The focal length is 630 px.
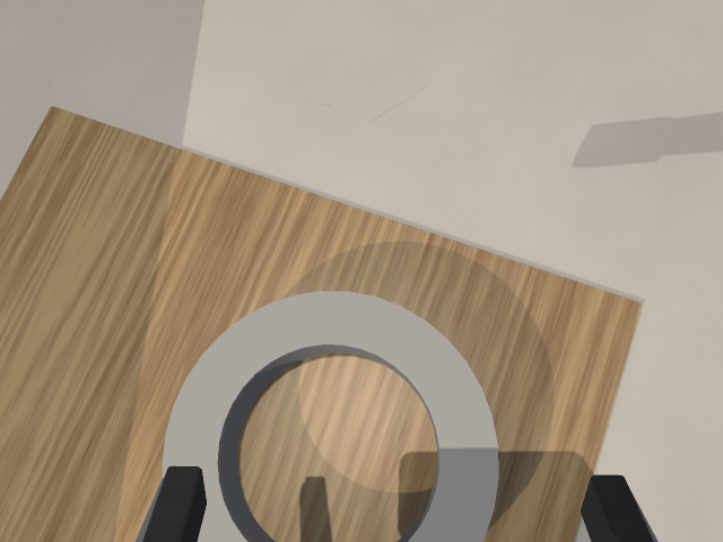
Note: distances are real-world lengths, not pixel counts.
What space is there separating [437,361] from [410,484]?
5.0 centimetres

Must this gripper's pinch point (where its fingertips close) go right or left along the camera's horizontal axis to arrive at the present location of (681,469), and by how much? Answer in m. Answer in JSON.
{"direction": "right", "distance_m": 0.109}

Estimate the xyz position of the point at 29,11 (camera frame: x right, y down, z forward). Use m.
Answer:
(-0.159, -0.125, 0.302)

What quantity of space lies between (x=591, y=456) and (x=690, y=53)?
17.5 cm

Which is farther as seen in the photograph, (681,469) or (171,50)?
(171,50)

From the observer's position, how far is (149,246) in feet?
0.866

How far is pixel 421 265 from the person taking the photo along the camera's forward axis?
0.252 meters

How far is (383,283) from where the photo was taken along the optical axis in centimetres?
25.2

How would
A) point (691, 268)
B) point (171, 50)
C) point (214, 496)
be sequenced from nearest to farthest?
point (214, 496)
point (691, 268)
point (171, 50)

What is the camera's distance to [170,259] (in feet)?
0.859

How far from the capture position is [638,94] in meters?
0.265

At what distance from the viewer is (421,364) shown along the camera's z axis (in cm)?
21.9

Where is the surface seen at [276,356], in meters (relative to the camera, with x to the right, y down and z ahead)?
(-0.030, 0.030, 0.223)

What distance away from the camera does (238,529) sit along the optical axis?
0.210 meters

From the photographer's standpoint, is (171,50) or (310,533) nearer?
(310,533)

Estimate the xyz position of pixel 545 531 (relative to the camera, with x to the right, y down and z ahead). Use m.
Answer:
(0.065, 0.093, 0.224)

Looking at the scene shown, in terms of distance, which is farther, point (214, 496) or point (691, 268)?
point (691, 268)

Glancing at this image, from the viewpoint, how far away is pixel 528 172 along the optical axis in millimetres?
260

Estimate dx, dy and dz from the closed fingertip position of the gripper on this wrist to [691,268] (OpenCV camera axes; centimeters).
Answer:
(12.2, -4.6, 11.6)

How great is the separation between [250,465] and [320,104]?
15.4cm

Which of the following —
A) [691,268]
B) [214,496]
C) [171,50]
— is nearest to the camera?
[214,496]

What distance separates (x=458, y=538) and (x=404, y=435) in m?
0.044

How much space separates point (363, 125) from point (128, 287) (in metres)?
0.120

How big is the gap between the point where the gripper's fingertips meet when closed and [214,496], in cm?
10.7

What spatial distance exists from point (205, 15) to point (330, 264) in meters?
0.137

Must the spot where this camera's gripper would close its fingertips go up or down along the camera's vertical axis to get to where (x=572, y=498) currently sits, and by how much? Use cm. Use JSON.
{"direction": "down", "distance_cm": 3.7}

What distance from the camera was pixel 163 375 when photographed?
25.0 cm
